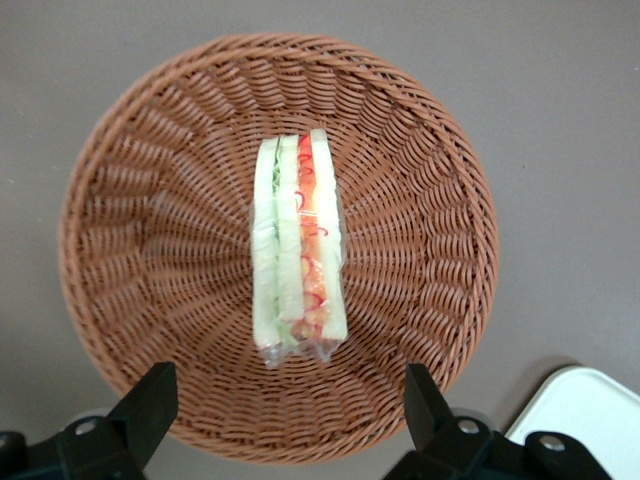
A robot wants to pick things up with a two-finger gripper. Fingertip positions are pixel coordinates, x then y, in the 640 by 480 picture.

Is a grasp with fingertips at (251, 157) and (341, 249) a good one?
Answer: No

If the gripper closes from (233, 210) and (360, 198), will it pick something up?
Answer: Yes

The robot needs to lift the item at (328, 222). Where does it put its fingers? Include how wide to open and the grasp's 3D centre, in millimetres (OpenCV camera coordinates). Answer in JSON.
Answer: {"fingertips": [[235, 241], [357, 233]], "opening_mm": 73, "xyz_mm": [-16, -5, 230]}

